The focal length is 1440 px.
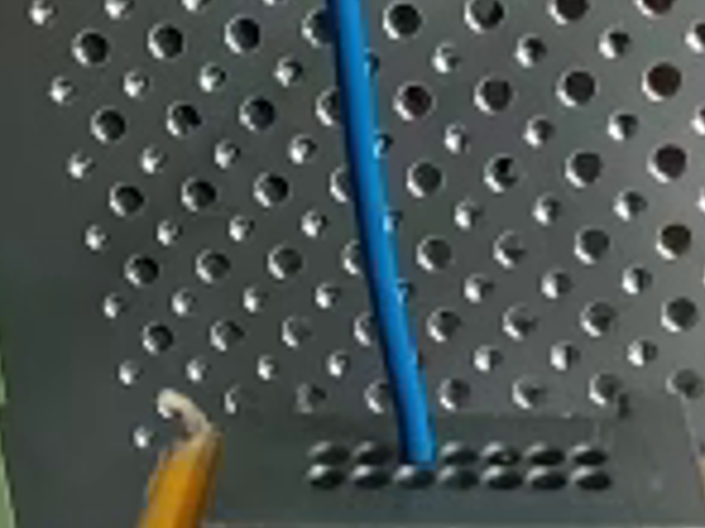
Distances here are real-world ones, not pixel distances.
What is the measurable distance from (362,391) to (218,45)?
0.324 feet

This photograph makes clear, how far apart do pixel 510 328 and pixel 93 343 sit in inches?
4.55

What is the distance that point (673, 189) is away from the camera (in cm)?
34.5

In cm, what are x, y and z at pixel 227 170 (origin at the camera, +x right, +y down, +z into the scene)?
(-3.2, -2.4, 37.0)

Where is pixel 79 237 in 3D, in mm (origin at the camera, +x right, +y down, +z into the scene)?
(-72, -7, 388)

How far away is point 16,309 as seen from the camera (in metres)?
0.40

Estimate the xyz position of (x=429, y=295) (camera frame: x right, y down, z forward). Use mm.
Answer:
(20, 8, 370)

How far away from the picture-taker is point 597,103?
0.34 metres

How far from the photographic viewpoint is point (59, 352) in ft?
1.32

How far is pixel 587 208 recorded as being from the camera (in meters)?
0.35

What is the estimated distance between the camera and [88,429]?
0.41 metres

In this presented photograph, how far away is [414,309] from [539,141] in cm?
5.6

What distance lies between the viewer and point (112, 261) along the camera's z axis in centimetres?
38.8

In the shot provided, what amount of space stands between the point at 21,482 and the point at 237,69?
0.14 m

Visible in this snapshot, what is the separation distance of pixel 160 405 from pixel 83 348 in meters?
0.03

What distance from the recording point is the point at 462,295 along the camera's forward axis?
36.8cm

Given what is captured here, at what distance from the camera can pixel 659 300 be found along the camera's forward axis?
1.168 feet
